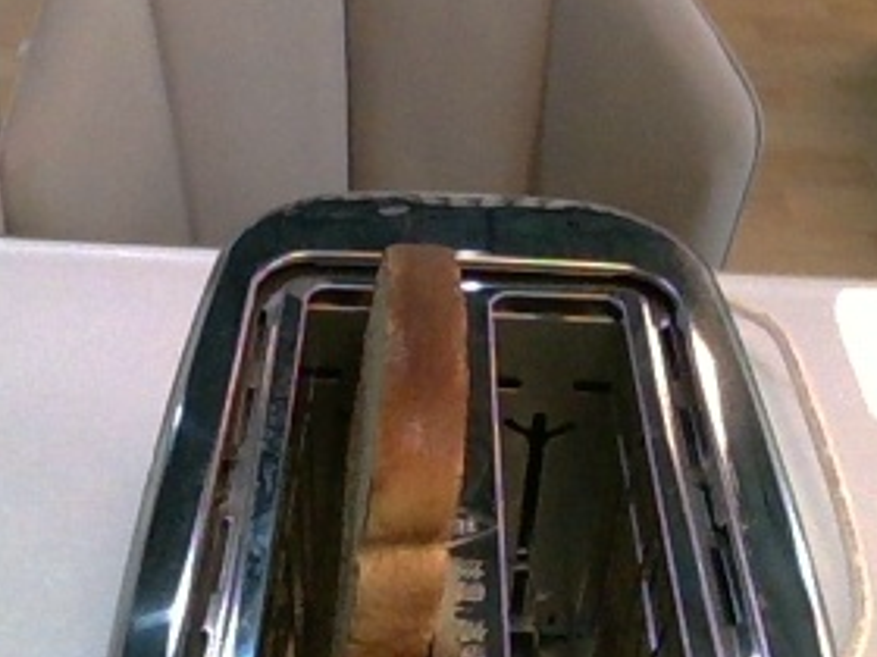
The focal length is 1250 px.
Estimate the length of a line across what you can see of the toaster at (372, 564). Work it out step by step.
Real span ≈ 15.5 cm
Edge pixels: (128, 563), (808, 568)
Span in the image = √((808 − 128)² + (568 − 563)²) = 680 px
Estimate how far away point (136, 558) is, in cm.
28.9
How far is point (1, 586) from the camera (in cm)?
52.3
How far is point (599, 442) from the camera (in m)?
0.38
